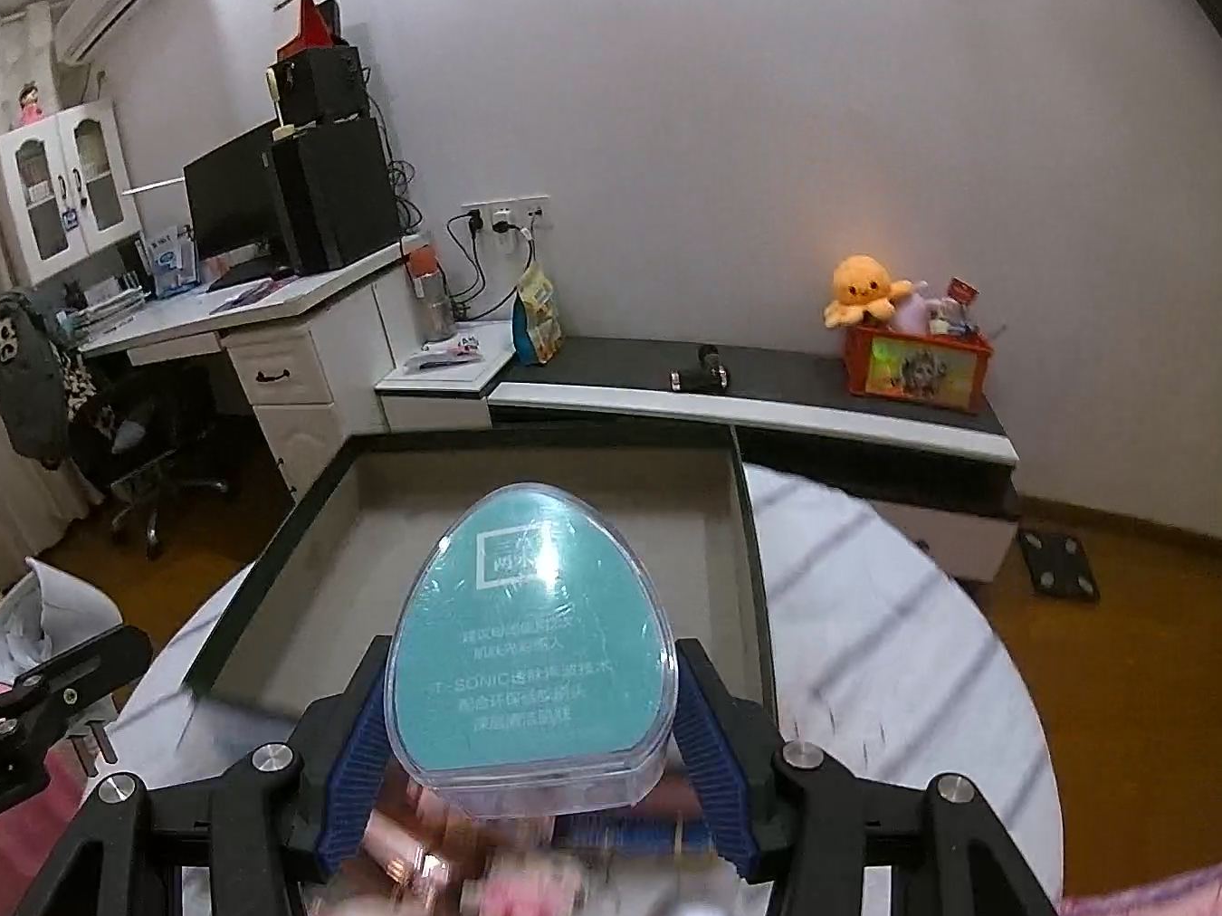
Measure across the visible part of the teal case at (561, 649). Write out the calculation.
Physical size ~ 5.0 cm
Edges: (387, 657), (673, 645)
Size in pixels = sqrt((673 - 387)**2 + (657 - 645)**2) = 286 px
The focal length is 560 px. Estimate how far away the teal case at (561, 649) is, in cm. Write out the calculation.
Distance = focal length * physical size / size in pixels = 560 * 5.0 / 286 = 9.8 cm
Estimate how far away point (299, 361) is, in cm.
115.0
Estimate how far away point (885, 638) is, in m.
0.261
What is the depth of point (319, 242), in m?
1.168
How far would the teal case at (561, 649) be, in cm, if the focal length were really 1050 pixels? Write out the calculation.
Distance = focal length * physical size / size in pixels = 1050 * 5.0 / 286 = 18.4 cm
